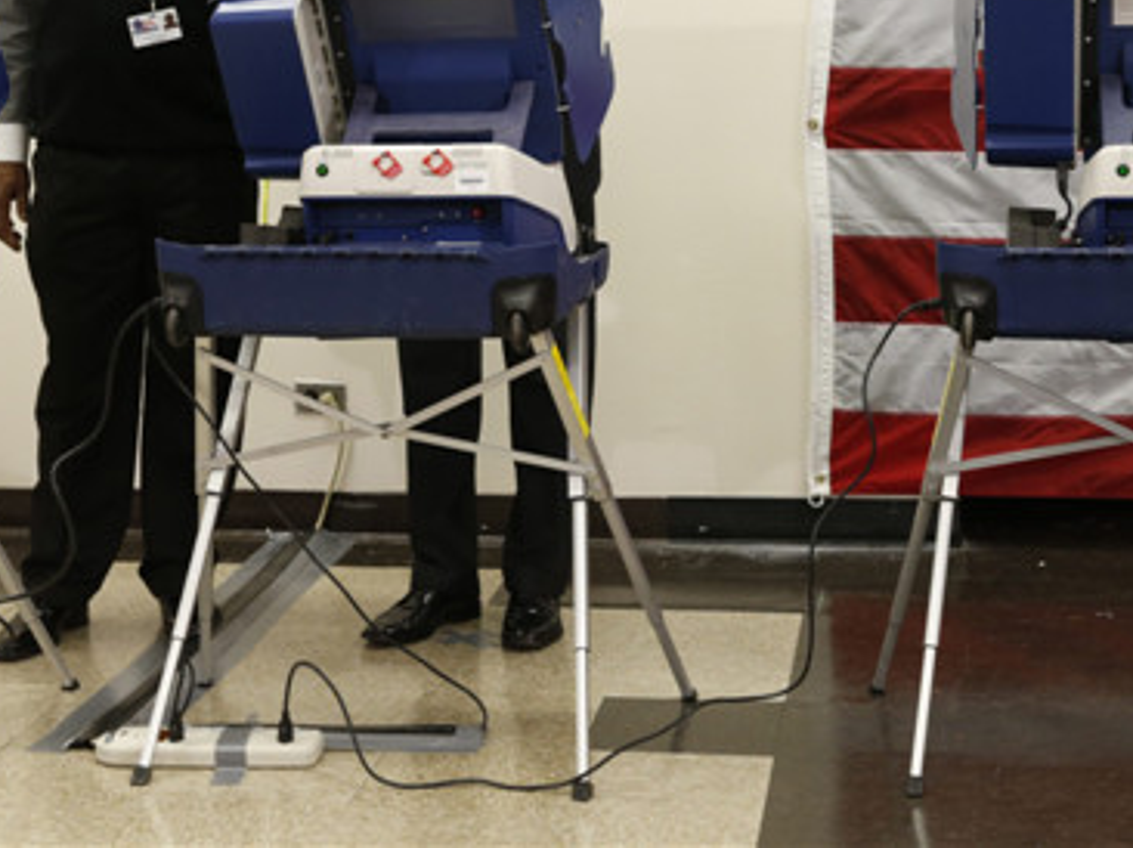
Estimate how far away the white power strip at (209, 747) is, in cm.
322.7
